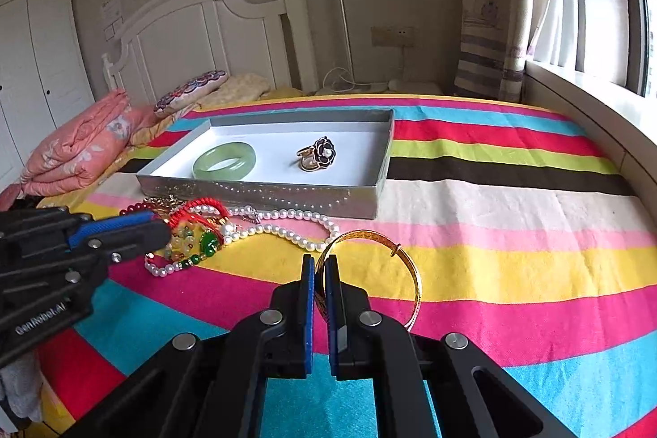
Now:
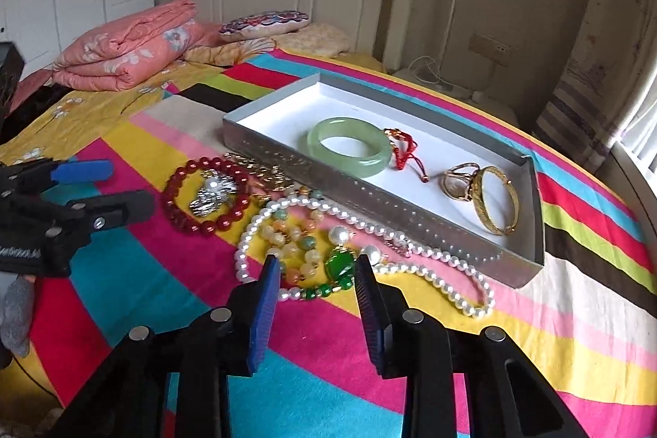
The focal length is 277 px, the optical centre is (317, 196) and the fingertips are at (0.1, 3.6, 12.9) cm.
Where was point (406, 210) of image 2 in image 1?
[260, 191]
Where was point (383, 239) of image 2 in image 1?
[240, 216]
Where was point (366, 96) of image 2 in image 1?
[248, 123]
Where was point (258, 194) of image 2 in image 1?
[162, 216]
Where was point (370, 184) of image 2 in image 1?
[236, 182]
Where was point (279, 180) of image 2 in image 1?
[173, 203]
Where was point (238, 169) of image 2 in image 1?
[149, 206]
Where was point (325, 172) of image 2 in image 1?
[204, 185]
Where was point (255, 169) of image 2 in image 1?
[159, 202]
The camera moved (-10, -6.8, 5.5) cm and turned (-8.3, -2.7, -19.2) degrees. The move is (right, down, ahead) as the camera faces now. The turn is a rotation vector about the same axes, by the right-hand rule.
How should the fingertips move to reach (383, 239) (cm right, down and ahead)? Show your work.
Match in image 1: (240, 216)
Lens distortion: small
Corrected for the turn = (240, 216) rotated by (8.3, 2.7, 19.2) degrees = (258, 152)
Shift in x = 258 - 383 = -125 px
Pixels from centre = 258 - 317 = -59 px
Depth = (focal length * move right - pixels from centre * move ahead) / shift = (277 * (-10) - (-59) * 5.5) / (-125) = (-2770 - (-324.5)) / (-125) = -2445.5 / (-125) = 19.6 cm
Right of the camera = (x - centre x) * depth / focal length = (383 - 317) * 19.6 / 277 = 4.7 cm
Down from the camera = (y - centre y) * depth / focal length = (239 - 196) * 19.6 / 277 = 3.0 cm
Offset = (right, down, depth) - fingertips = (4.7, 3.0, 19.6) - (0.1, 3.6, 12.9) = (4.6, -0.6, 6.7) cm
If I closed now, would that point be between the fingertips? no
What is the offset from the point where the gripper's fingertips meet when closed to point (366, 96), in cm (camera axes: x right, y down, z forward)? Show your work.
Match in image 1: (248, 123)
Lens distortion: too large to triangulate
Estimated depth ~ 32.6 cm
Right of the camera ~ 6.2 cm
Down from the camera ~ -12.5 cm
Offset = (right, down, depth) - fingertips = (6.2, -12.5, 32.6) - (0.1, 3.6, 12.9) = (6.1, -16.1, 19.7) cm
If I closed now, would that point be between the fingertips? no
